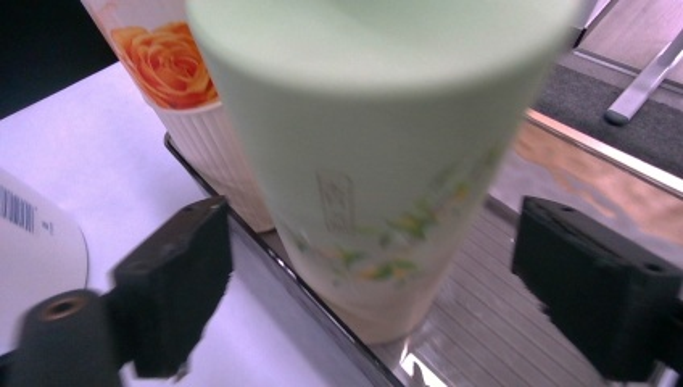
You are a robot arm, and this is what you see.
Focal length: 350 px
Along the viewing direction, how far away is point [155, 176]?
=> Estimated at 11.2 inches.
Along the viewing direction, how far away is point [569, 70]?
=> Estimated at 50.5 inches.
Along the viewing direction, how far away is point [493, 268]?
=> Estimated at 8.8 inches.
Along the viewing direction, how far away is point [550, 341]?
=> Estimated at 7.8 inches.
